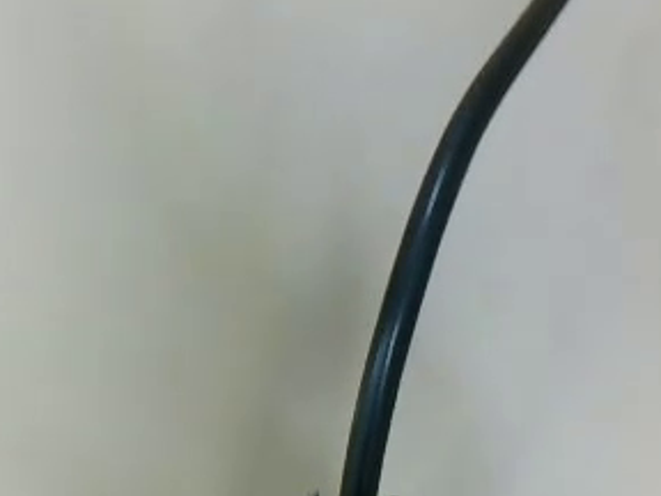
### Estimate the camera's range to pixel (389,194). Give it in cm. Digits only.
23

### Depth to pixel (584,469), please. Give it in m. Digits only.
0.24

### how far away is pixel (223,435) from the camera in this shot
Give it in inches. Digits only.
9

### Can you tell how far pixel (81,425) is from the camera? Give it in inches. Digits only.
9

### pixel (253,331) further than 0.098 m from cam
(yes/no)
Yes.

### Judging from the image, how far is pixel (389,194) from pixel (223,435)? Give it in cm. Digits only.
8

